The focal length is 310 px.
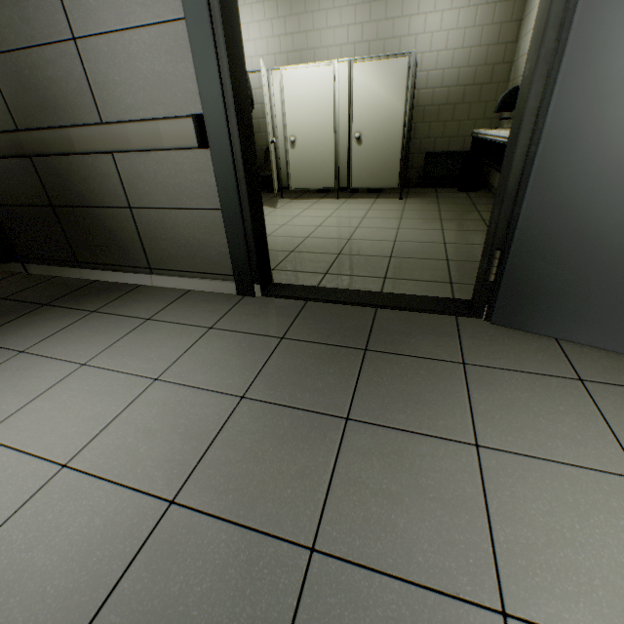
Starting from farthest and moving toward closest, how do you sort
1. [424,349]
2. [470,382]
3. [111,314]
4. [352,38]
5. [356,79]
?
[352,38] > [356,79] > [111,314] > [424,349] > [470,382]

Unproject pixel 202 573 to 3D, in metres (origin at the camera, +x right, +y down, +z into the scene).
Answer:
(-0.31, 0.74, 0.88)

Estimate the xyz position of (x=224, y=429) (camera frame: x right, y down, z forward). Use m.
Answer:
(-0.37, 0.49, 1.31)

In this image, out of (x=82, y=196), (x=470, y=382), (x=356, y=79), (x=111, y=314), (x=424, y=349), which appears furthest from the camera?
(x=356, y=79)

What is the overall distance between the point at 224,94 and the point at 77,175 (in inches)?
56.3

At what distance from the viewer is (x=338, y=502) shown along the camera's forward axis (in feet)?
3.38

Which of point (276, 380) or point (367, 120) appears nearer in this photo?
point (276, 380)

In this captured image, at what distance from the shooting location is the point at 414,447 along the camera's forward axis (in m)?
1.20

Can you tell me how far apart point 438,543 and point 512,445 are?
0.50 metres

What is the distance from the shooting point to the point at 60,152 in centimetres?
225

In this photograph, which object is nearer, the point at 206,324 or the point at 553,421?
the point at 553,421

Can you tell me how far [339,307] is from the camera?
7.11 ft

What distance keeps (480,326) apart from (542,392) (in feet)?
1.82

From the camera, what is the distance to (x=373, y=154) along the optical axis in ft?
16.7

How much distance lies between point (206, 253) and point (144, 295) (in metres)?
0.64

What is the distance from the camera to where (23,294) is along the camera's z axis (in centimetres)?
263

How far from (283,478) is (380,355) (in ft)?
2.72

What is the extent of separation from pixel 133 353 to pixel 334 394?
1216 mm

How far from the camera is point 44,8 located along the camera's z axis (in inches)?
72.3

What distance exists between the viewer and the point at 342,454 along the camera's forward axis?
3.88 ft

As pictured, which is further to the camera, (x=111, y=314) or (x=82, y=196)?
(x=82, y=196)

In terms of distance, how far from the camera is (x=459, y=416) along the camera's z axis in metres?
1.31

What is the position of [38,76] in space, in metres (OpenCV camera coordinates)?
(-1.80, -1.55, 2.06)
